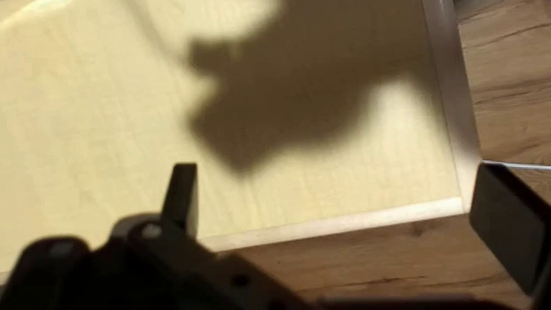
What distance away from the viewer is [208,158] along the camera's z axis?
0.512 metres

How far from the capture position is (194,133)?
50.4 cm

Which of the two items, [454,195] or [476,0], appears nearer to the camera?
[454,195]

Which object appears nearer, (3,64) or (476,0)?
(3,64)

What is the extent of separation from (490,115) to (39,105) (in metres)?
0.983

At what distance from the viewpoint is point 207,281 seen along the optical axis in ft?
0.300

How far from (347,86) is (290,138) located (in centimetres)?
7.3

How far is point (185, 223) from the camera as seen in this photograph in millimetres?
127

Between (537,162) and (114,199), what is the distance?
3.280ft

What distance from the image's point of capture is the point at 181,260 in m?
0.104

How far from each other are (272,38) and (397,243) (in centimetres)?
100.7

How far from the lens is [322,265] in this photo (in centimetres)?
141.5

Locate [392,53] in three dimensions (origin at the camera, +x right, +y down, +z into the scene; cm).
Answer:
(10.2, -8.9, 45.1)

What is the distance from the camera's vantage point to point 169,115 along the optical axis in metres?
0.500

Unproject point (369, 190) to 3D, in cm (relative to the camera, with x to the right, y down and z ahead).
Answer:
(9.0, 3.3, 50.0)

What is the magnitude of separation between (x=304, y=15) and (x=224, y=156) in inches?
6.22

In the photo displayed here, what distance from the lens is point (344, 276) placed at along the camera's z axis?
4.644 feet

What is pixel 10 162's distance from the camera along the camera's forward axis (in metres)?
0.544

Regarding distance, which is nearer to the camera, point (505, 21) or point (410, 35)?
point (410, 35)

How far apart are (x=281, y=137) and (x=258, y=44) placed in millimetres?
92

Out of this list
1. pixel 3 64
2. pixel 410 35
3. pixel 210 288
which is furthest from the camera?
pixel 3 64

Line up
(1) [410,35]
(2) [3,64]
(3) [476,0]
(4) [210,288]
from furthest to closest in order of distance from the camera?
(3) [476,0], (2) [3,64], (1) [410,35], (4) [210,288]

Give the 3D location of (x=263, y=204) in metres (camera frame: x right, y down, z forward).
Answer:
(-0.013, 0.049, 0.522)
